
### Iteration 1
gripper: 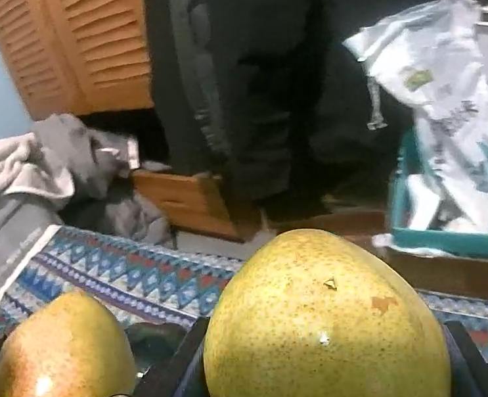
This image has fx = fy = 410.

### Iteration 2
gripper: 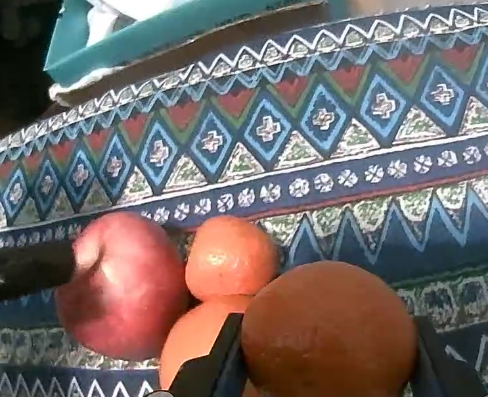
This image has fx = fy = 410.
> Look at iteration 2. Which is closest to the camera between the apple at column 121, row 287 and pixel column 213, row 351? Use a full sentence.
Between the apple at column 121, row 287 and pixel column 213, row 351, the one closer to the camera is pixel column 213, row 351.
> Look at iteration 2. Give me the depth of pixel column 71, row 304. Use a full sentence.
The camera sees pixel column 71, row 304 at a depth of 17.1 centimeters.
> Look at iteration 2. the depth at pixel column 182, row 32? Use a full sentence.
Pixel column 182, row 32 lies at roughly 40.5 centimeters from the camera.
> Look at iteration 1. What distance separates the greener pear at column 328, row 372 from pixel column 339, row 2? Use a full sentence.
The segment joining the greener pear at column 328, row 372 and pixel column 339, row 2 has a length of 58.6 centimeters.
